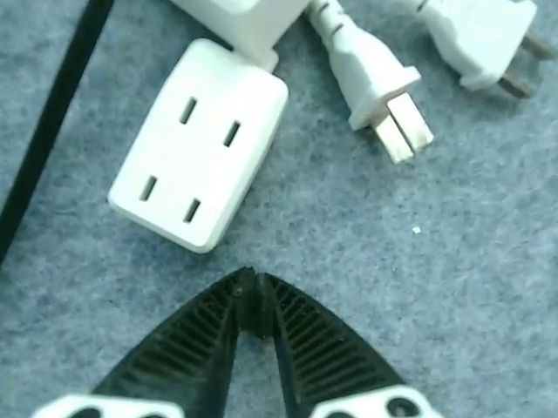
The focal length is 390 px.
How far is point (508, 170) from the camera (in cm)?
12.2
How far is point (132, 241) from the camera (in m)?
0.120
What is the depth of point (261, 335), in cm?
11.7
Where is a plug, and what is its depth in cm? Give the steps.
Location: (200, 147)
Endpoints: (156, 231), (245, 59)
Size in the image = sqrt((245 - 156)^2 + (231 - 59)^2) = 194 px
Physical size: about 5.0 cm
Depth = focal length * physical size / size in the image = 390 * 5.0 / 194 = 10.1 cm
